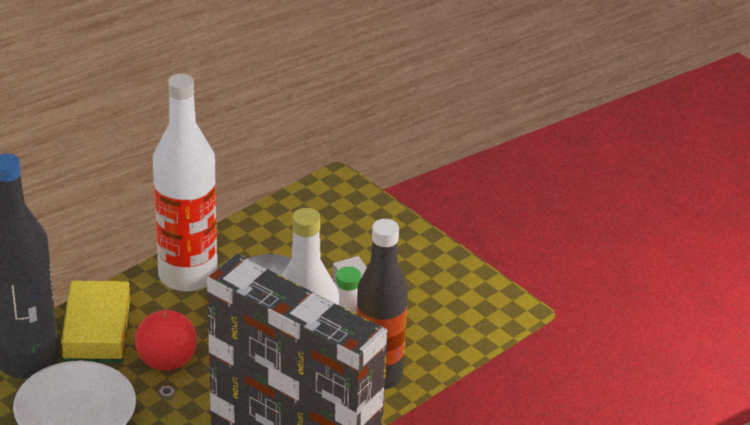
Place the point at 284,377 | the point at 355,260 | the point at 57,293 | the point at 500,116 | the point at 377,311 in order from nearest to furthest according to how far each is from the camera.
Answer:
the point at 284,377, the point at 377,311, the point at 355,260, the point at 57,293, the point at 500,116

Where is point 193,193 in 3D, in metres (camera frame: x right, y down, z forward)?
(-0.223, -0.023, 2.353)

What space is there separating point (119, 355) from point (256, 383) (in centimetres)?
31.6

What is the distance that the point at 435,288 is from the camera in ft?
8.107

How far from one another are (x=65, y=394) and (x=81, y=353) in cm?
6.2

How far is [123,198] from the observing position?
378.9 cm

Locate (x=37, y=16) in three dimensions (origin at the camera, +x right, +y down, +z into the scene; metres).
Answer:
(-0.753, -0.437, 4.279)

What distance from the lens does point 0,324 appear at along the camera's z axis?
7.447ft

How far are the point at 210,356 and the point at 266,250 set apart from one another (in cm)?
43.3

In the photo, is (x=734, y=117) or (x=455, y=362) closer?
(x=455, y=362)

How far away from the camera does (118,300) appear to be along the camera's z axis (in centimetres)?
237.8

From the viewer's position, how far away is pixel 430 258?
8.254ft

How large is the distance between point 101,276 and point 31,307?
1360mm

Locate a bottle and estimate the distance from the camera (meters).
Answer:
(386,296), 2.232 meters

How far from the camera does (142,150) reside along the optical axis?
12.839ft

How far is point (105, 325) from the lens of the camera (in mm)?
2342

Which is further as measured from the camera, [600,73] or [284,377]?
[600,73]

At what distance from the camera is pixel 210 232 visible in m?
2.413
